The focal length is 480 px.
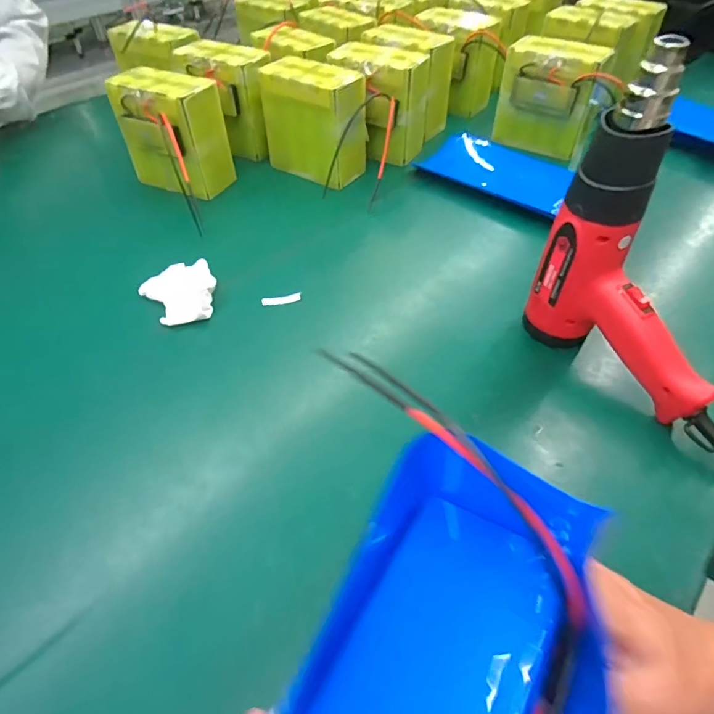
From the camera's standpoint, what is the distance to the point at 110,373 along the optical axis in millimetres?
498

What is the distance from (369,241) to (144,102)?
1.142ft

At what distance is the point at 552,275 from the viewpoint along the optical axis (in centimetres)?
45.5

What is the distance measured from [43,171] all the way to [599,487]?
97.8 cm

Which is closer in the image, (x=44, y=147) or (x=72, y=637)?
(x=72, y=637)

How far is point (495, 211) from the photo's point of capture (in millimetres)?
700

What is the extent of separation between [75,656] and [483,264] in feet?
1.880

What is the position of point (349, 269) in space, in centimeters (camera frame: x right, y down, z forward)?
(-0.9, -10.9, 59.8)

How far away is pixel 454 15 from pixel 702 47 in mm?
626

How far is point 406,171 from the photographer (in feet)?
2.492

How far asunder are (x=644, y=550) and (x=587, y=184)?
0.295 m

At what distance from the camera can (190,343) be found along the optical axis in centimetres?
53.0

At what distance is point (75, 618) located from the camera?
347mm

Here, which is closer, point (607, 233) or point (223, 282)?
point (607, 233)

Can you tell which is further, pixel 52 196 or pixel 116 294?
pixel 52 196

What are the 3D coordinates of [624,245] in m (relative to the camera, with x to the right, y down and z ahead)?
(0.230, -0.096, 0.413)

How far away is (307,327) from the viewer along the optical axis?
542 millimetres

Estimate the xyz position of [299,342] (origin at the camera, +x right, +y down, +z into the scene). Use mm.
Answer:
(-63, -16, 532)

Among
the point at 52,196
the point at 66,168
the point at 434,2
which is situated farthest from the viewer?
the point at 434,2

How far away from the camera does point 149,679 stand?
33.2 centimetres

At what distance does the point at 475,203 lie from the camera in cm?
71.1

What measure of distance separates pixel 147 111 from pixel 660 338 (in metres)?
0.664

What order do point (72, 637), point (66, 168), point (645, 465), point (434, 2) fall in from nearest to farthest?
1. point (72, 637)
2. point (645, 465)
3. point (66, 168)
4. point (434, 2)
